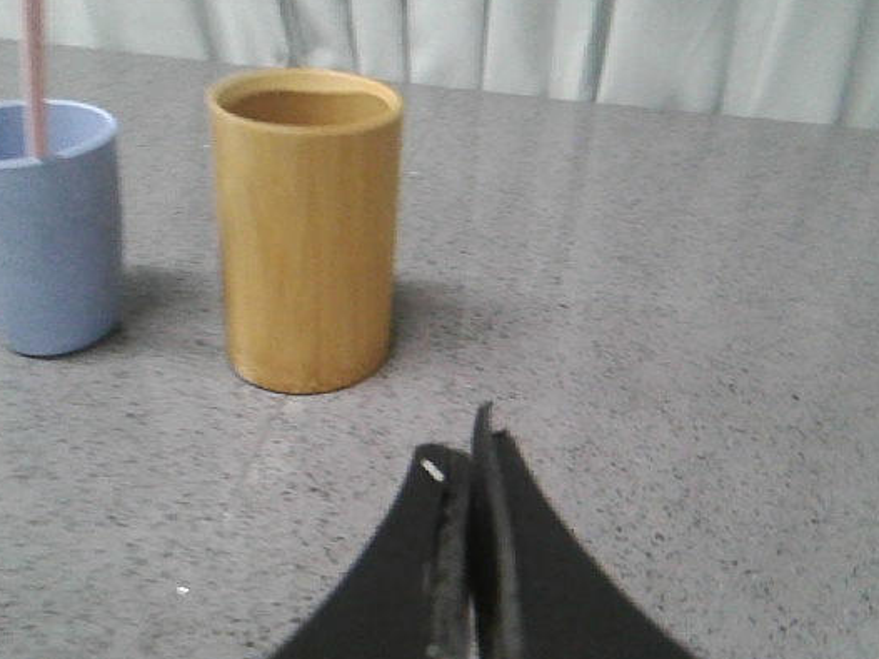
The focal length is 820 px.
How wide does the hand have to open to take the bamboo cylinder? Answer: ~76 mm
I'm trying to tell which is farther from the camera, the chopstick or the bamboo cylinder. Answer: the bamboo cylinder
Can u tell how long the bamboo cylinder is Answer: ~150 mm
